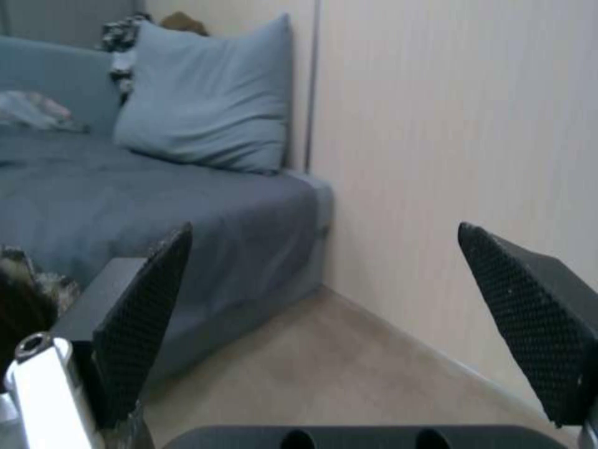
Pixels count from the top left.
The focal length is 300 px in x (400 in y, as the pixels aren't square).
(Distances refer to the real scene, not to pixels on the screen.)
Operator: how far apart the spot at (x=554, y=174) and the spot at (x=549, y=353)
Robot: 28.4 in.
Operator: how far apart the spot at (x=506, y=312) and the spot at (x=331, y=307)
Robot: 35.7 in.
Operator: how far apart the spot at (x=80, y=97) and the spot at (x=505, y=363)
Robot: 71.7 in.
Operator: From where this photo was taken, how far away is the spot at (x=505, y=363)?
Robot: 29.4 in.
